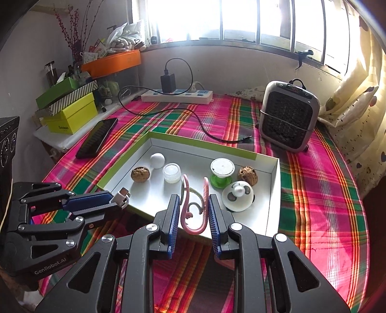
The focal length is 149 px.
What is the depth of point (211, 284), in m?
0.121
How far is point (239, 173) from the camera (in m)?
0.211
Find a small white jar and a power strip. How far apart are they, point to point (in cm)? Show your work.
Small white jar: pixel (172, 173), depth ≈ 21.7 cm
Power strip: pixel (177, 96), depth ≈ 45.2 cm
Gap in the image plane ≈ 23.0 cm
Depth gap = 45.2 - 21.7 = 23.5 cm
Straight-line distance = √(gap in the image plane² + depth gap²) = √(23.0² + 23.5²) = 32.9 cm
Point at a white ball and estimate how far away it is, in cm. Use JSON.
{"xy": [157, 160], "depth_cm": 23.4}
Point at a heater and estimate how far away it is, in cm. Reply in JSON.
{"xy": [288, 118], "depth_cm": 23.0}
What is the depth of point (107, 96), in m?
0.530
